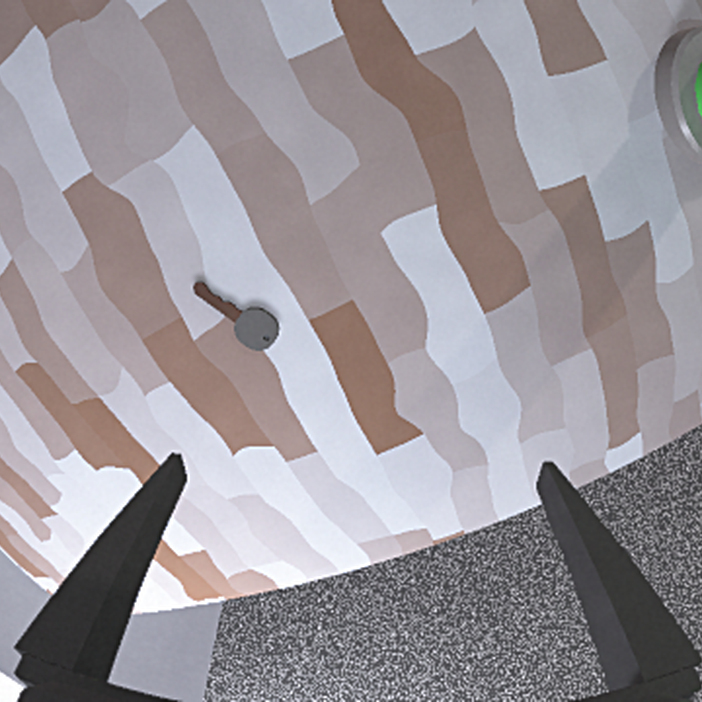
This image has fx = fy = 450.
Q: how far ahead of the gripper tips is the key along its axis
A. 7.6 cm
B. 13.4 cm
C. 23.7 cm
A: B. 13.4 cm
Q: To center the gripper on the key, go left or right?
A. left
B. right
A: A. left
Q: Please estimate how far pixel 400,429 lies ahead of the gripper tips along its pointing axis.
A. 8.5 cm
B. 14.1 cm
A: B. 14.1 cm
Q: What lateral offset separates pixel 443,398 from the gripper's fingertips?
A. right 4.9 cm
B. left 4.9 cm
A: A. right 4.9 cm
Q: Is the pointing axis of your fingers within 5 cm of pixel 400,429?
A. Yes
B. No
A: B. No
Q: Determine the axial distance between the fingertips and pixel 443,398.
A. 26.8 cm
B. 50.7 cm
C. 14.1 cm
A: C. 14.1 cm
